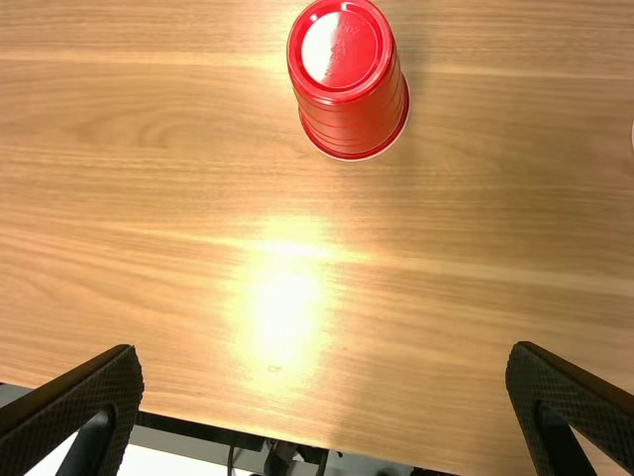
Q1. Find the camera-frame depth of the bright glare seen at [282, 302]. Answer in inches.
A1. I'd estimate 13.9 inches.

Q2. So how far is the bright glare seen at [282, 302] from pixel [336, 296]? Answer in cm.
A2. About 4.9 centimetres, straight-line.

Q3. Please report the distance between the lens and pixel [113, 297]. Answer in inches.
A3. 14.9 inches.

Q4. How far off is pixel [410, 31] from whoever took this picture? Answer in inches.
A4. The camera is 12.6 inches from pixel [410, 31].

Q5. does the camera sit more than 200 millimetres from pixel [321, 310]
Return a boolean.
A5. True

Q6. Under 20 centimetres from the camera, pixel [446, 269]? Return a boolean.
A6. False

